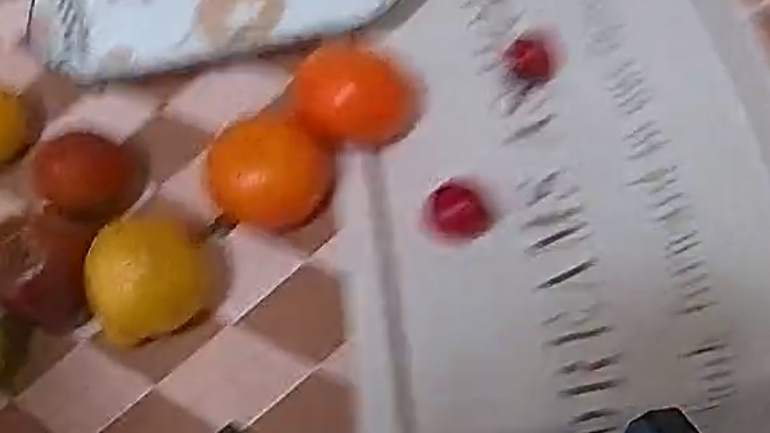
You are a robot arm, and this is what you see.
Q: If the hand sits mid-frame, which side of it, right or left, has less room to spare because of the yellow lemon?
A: left
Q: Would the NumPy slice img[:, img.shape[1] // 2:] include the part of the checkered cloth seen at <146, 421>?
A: no
